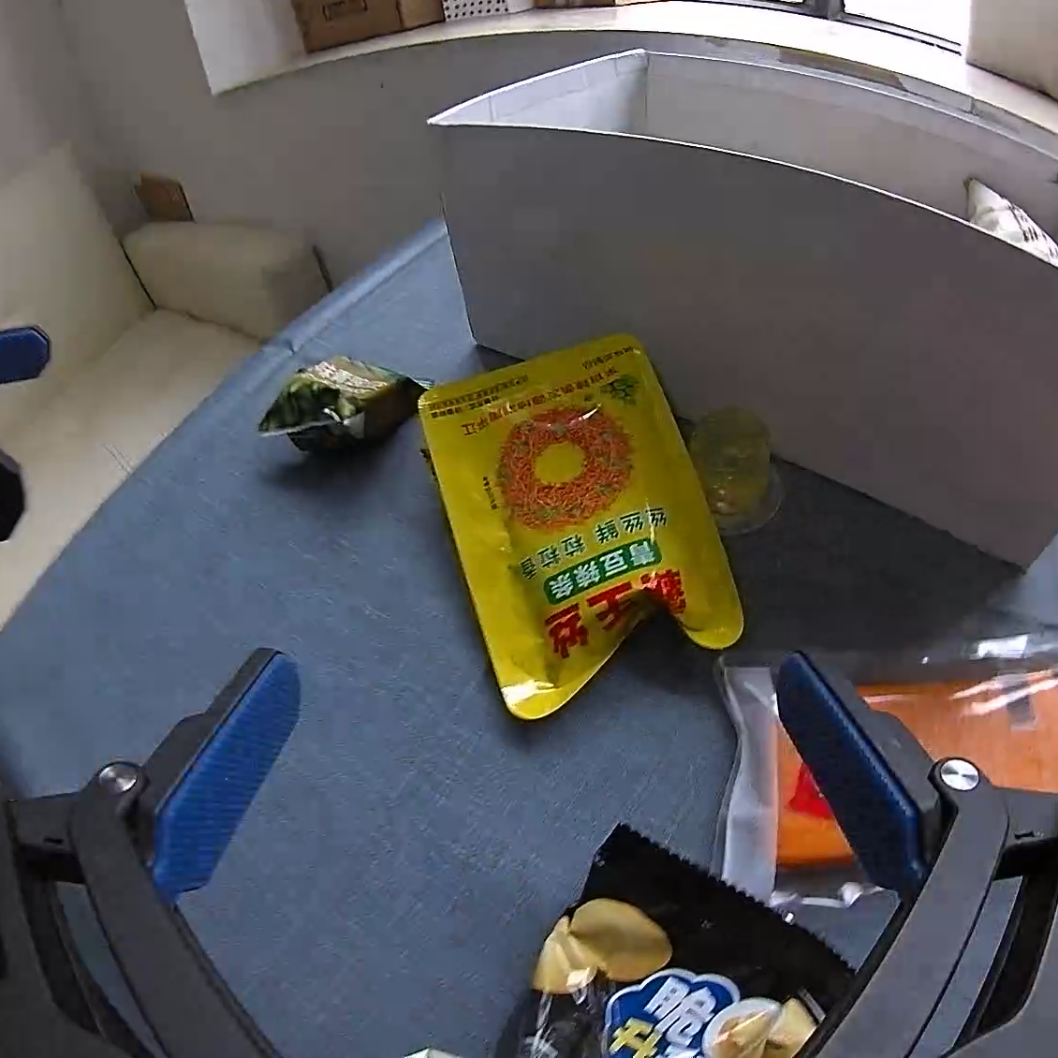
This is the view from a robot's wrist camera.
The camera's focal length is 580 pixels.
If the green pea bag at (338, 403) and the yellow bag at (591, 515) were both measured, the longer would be the yellow bag.
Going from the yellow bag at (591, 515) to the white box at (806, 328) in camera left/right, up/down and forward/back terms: 2.9 inches right, 2.4 inches up and 0.2 inches back.
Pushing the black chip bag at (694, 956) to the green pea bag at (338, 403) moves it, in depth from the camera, farther
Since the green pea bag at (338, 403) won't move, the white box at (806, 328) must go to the left in the image to meet it.
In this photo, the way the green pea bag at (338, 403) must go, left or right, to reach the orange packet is right.
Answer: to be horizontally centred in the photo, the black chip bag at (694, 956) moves left.
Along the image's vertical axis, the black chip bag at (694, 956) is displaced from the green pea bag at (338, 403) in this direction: down.
